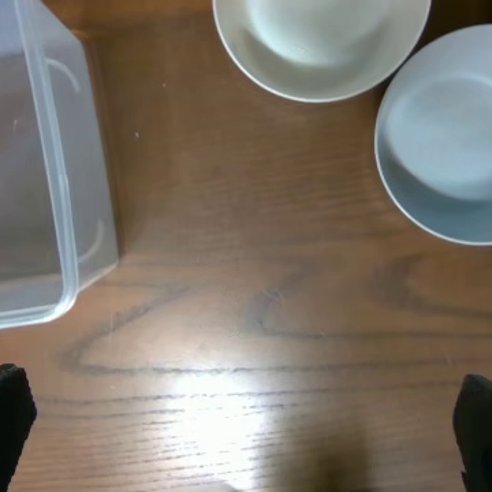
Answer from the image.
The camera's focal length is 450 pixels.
quick check: the white bowl at (317, 48) left or right of the tool tip
Answer:
right
What's the distance from my viewpoint to the white bowl at (317, 48)? I need it in centimetres. No need to be exact.
Answer:
29
Along the tool's pointing axis, how far past the tip is the pale grey cup at (488, 134)? I need it in centimetres. No need to be exact.
Answer:
22
